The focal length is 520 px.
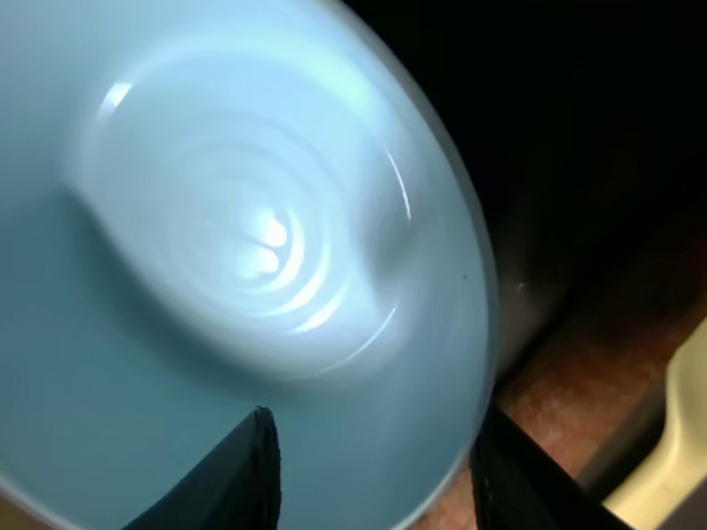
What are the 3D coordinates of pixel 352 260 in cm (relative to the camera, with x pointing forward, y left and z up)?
(12.2, 0.0, 0.1)

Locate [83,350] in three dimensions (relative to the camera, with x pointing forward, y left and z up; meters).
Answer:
(0.130, 0.067, -0.021)

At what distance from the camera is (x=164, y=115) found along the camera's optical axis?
0.119 metres

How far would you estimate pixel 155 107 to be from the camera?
119mm

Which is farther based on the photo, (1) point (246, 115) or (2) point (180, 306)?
(2) point (180, 306)

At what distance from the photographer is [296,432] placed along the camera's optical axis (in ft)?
0.421

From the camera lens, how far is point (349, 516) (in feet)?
0.346

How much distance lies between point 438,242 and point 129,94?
78 millimetres

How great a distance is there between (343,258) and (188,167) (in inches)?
1.67

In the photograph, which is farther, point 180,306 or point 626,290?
point 180,306

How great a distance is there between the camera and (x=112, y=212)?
5.15 inches

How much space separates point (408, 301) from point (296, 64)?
0.189 ft

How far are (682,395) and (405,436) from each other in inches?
2.38

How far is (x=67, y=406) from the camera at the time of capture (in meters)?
0.123

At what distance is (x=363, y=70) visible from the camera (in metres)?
0.105

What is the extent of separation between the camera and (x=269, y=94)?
0.368ft

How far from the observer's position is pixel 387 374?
123mm

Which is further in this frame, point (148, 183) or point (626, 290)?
point (148, 183)

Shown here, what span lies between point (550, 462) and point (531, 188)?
0.197ft

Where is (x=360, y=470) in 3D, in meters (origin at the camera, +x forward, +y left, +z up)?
(0.112, -0.002, -0.045)

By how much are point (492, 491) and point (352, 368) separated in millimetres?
55
